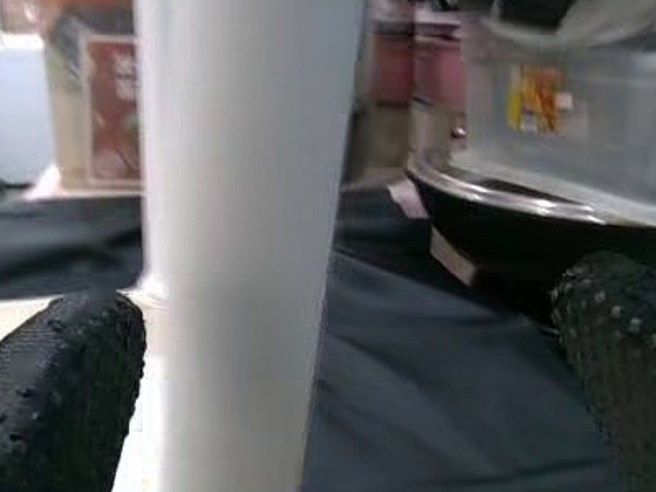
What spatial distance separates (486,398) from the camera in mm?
446

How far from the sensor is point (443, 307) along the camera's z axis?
0.573 metres

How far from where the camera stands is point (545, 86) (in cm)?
61.5

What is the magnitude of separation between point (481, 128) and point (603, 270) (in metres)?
0.661

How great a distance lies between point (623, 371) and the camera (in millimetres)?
85

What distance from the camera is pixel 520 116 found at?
65.7 centimetres

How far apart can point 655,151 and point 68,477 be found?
523 millimetres

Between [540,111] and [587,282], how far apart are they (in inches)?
22.59

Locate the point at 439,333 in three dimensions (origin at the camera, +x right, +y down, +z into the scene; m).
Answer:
(0.088, 0.070, 0.535)

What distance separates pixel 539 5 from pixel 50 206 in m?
0.650

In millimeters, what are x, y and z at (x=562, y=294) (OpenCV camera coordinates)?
(35, 7, 102)

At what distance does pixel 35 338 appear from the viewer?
7.7cm

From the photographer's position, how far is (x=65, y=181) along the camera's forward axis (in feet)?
3.153

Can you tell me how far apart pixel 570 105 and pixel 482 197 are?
0.358ft

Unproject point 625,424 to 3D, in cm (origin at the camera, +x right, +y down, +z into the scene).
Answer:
(3.7, 2.2, 8.4)

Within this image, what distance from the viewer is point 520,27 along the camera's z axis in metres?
0.196

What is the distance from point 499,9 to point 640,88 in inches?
14.66

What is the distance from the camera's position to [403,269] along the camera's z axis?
0.652 meters
